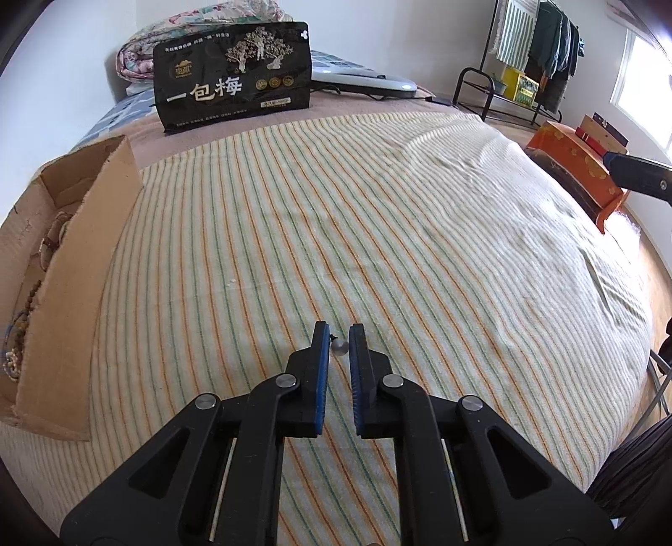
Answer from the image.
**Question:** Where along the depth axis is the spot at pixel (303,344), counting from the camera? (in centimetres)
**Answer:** 13.2 cm

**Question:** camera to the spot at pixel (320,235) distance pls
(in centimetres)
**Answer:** 18.1 cm

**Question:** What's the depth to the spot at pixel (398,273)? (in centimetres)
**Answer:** 16.5 cm

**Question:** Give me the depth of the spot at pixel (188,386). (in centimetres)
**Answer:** 10.9 cm

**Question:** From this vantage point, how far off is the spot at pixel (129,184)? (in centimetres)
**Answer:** 17.5 cm

